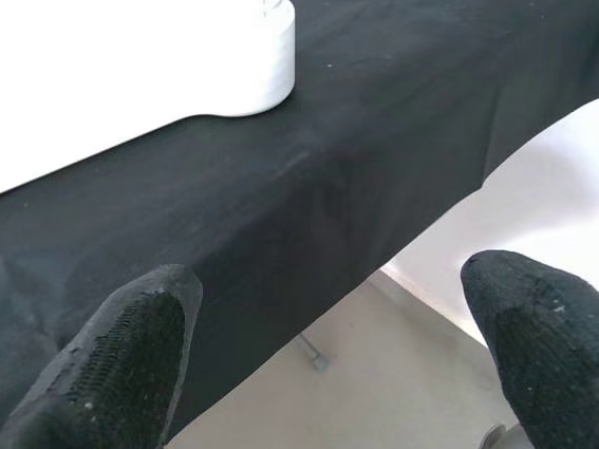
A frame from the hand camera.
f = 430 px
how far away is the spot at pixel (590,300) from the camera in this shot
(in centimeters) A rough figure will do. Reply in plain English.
The distance from the camera to the spot at pixel (590,300) is 7 centimeters.

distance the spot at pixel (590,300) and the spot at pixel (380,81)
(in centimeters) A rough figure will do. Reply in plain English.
A straight line from the spot at pixel (590,300) to the spot at pixel (380,81) would be 22 centimeters long.

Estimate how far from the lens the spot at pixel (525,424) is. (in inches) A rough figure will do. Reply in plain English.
Measured from the camera, the spot at pixel (525,424) is 3 inches away.

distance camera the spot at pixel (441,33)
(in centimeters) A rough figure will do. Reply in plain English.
The estimated depth of the spot at pixel (441,33) from the camera is 30 centimeters.

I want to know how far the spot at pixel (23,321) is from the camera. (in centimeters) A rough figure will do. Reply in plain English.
The estimated depth of the spot at pixel (23,321) from the camera is 17 centimeters.

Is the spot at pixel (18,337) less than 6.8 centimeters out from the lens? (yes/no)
No

